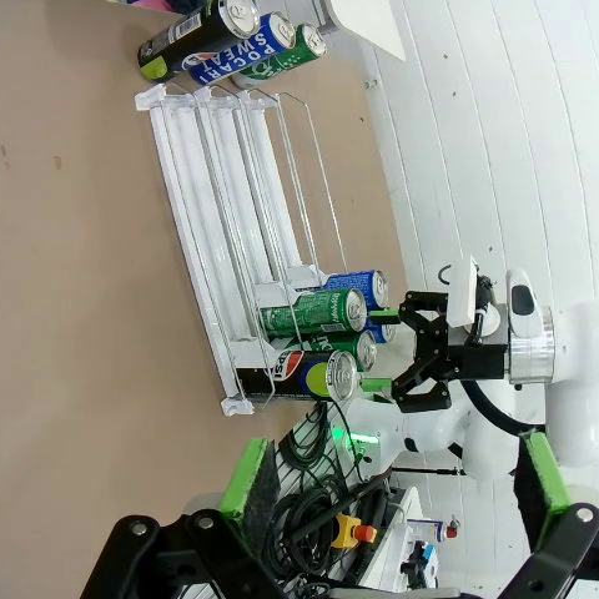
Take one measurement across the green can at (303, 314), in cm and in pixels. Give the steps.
Real size ≈ 12.9 cm
Endpoints: (263, 318), (364, 309)
Size in the image = √((364 − 263)² + (318 − 309)²) = 101 px
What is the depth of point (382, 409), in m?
1.024
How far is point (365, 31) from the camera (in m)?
1.044
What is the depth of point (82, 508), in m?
0.338
